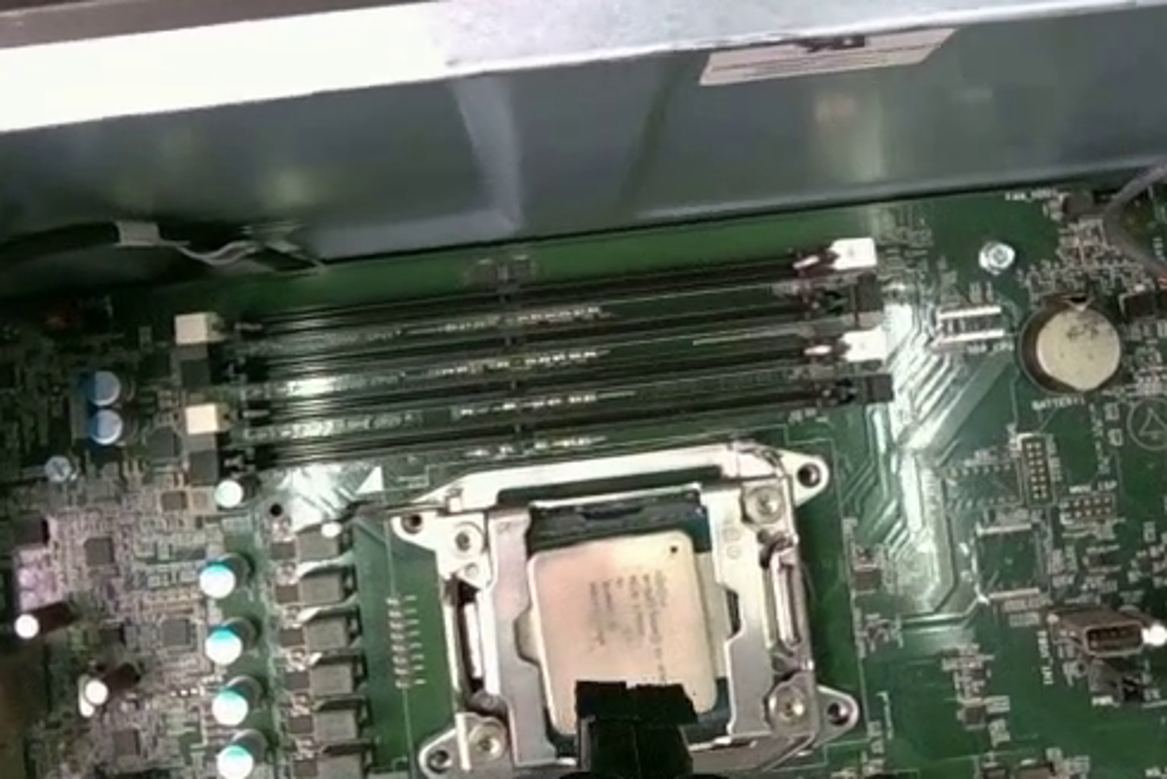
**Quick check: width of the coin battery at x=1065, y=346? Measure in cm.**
approximately 2.3 cm

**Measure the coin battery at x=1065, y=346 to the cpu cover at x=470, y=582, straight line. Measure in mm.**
approximately 150 mm

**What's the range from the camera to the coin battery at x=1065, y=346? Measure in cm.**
approximately 22.0 cm

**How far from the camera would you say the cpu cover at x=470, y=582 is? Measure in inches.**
approximately 8.6 in

